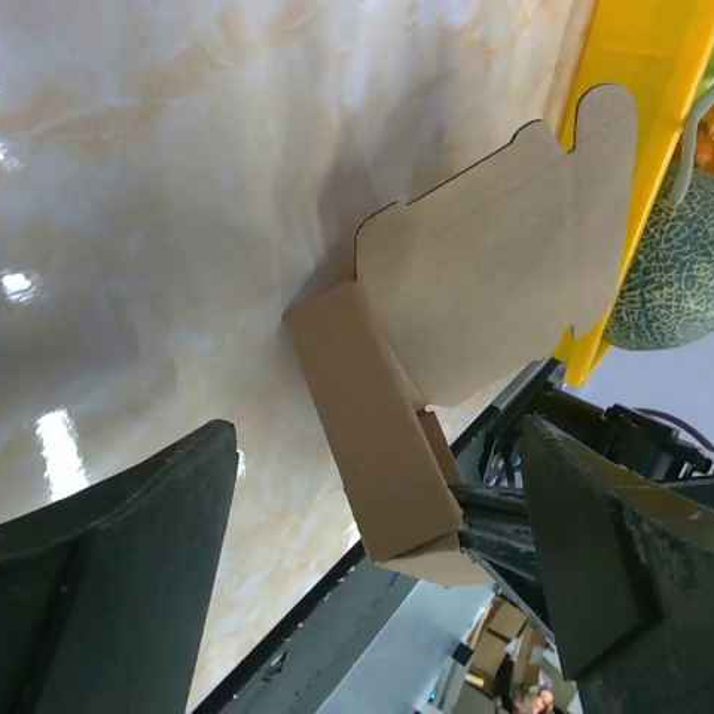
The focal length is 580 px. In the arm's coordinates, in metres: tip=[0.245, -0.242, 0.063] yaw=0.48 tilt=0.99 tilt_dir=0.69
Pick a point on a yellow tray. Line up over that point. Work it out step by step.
Yellow tray: pixel (647, 45)
Spot straight below the gripper: (229, 359)
Gap right in the picture ≈ 0.250 m
Gap up in the picture ≈ 0.045 m
Picture right, in the arm's axes = (cos(yaw), sin(yaw)) = (cos(0.48), sin(0.48)) = (0.887, 0.462)
Picture up, in the arm's axes = (-sin(yaw), cos(yaw)) = (-0.462, 0.887)
Move = gap right × picture right + gap up × picture up = 0.250 × (0.887, 0.462) + 0.045 × (-0.462, 0.887) = (0.201, 0.155) m
Goal = tip + move = (0.245, -0.242) + (0.201, 0.155) = (0.446, -0.087) m
Length of the move = √(0.201² + 0.155²) = 0.254 m
Lined up to begin with (within 0.02 m)? 0.254 ≥ 0.02, so no
